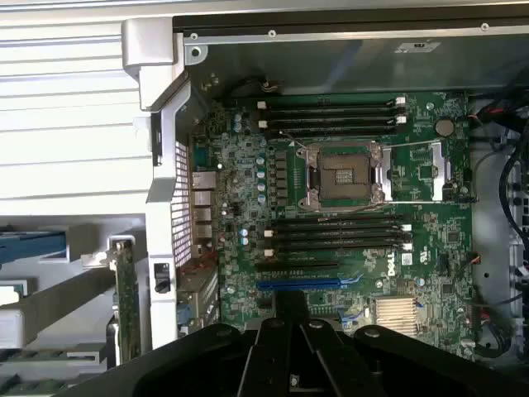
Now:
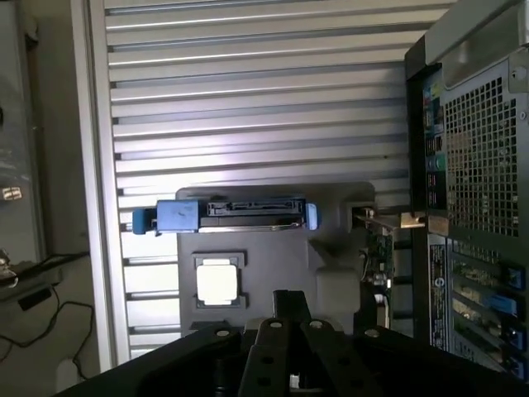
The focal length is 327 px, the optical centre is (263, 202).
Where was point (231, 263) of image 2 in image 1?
[15, 290]
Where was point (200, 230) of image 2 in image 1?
out of view
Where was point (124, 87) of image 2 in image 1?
out of view
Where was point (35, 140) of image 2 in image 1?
out of view
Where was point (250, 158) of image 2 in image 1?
[42, 190]
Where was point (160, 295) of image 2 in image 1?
out of view
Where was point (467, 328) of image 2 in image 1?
hidden
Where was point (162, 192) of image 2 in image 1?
out of view
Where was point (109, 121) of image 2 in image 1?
out of view
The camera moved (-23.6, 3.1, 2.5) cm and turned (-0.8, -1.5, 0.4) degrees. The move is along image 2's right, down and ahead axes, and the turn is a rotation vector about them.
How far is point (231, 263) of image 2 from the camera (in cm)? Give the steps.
Match in image 1: (15, 290)
Lens distortion: small
Corrected for the turn = (15, 290) rotated by (0.8, 1.5, -0.4) degrees = (30, 285)
Shift in x = 30 - 231 = -201 px
Pixels from centre = 30 - 263 = -233 px
Depth = (focal length * move right - pixels from centre * move ahead) / shift = (327 * (-23.6) - (-233) * 2.5) / (-201) = (-7717.2 - (-582.5)) / (-201) = -7134.7 / (-201) = 35.5 cm
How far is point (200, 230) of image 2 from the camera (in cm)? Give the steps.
Match in image 1: out of view, so can't triangulate
Depth ≈ 21.2 cm
